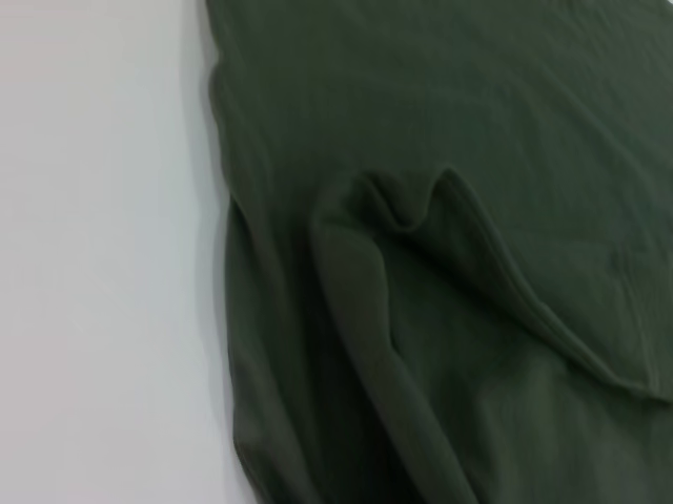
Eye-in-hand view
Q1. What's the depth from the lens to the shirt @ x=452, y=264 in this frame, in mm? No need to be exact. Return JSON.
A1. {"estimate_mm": 261}

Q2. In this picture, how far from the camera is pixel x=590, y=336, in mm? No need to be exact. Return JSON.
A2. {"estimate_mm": 288}

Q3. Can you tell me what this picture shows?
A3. It shows a dark green piece of fabric, possibly a garment, lying with folds and wrinkles on a plain pale surface.

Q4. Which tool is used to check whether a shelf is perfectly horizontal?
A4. A spirit level

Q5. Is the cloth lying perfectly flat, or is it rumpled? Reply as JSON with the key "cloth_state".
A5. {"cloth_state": "rumpled"}

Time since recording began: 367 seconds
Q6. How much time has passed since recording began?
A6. 367 seconds

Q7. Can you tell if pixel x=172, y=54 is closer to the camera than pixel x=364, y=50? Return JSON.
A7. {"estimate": true}

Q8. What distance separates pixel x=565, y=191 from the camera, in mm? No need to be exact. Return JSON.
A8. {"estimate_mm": 335}

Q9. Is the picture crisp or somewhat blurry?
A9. The picture is somewhat blurry, with soft edges and little fine detail.

